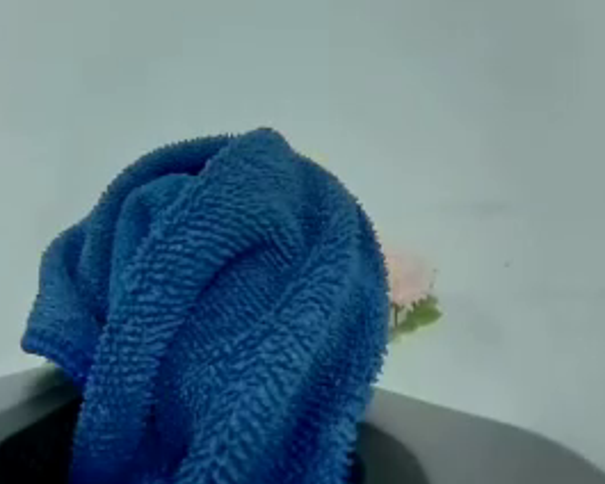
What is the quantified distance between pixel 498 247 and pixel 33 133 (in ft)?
2.707

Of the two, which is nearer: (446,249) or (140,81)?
(446,249)

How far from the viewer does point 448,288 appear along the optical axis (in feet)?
1.387

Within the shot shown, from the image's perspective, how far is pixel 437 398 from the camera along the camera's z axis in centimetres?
43.8

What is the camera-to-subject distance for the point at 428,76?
1.299 feet

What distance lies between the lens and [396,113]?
41.0 cm

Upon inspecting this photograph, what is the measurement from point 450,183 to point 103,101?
54.7 centimetres

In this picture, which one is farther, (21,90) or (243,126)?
(21,90)

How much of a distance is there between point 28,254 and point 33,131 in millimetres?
274

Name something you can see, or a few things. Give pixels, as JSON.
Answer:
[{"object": "blue terry cloth", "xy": [218, 375]}]

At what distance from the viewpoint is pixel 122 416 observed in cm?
6.1

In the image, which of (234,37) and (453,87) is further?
(234,37)

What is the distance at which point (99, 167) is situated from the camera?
51.2 centimetres

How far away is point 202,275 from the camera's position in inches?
2.37

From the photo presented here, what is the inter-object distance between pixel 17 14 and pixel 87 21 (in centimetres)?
30.5

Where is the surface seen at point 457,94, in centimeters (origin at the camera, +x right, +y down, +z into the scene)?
(19.0, -16.4, 39.3)

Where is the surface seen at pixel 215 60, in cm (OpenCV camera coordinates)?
(-11.3, -26.3, 44.5)

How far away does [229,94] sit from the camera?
0.448 m
